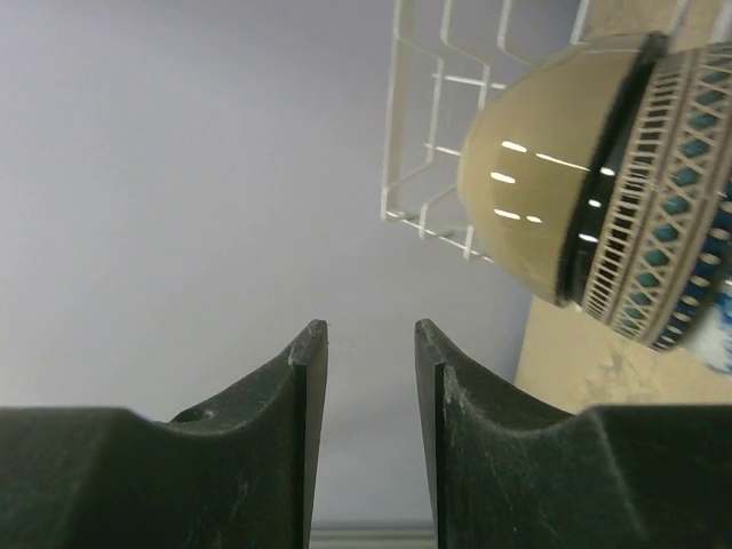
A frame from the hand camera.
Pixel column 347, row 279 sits 58.7 cm from the camera.
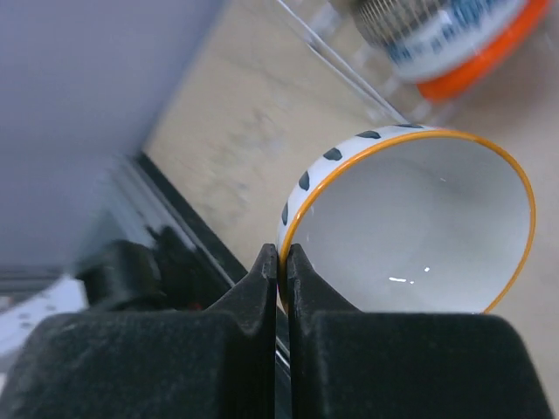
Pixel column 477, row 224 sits 16.8 cm from the camera.
